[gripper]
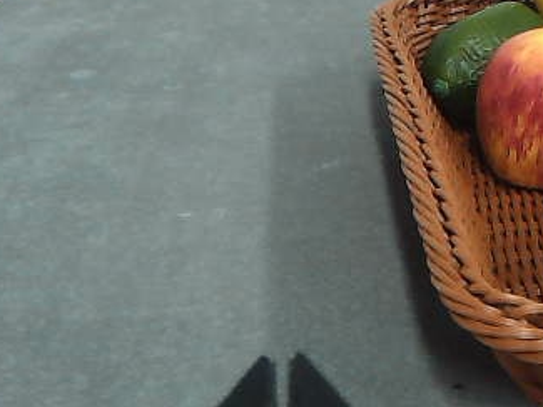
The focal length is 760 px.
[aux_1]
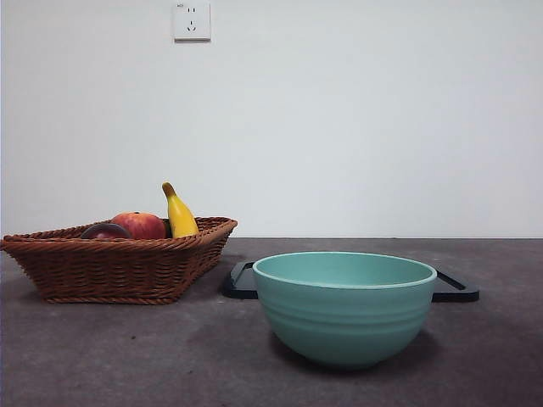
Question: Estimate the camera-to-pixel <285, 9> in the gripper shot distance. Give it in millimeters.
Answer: 627

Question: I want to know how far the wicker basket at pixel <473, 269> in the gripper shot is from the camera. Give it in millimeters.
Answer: 225

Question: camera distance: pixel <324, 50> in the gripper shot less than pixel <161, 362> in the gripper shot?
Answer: No

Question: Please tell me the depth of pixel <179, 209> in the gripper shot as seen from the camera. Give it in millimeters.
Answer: 381

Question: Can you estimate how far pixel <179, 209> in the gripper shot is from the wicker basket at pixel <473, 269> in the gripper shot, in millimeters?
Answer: 190

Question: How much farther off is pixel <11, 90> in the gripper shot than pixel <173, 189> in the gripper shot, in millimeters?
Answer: 125

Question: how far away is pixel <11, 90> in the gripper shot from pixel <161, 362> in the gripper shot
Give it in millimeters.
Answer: 302

